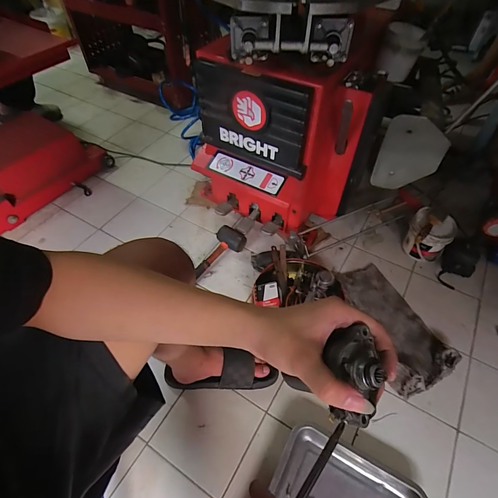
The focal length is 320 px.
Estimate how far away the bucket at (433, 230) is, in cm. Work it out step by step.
Edge pixels: (431, 208), (409, 256)
True size ≈ 16.5 cm
Apparent size = sqrt((431 - 409)^2 + (256 - 208)^2) = 53 px
Distance from the camera = focal length * true size / apparent size = 320 * 16.5 / 53 = 99.6 cm
